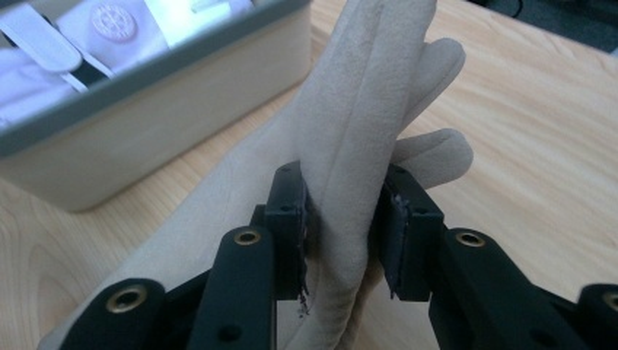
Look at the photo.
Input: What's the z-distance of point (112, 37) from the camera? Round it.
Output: 9 inches
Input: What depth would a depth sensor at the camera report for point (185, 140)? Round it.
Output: 10 inches
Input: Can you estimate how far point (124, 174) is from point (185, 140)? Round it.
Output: 2 inches
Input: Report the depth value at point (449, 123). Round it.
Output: 10 inches
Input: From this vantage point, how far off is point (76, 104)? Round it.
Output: 7 inches
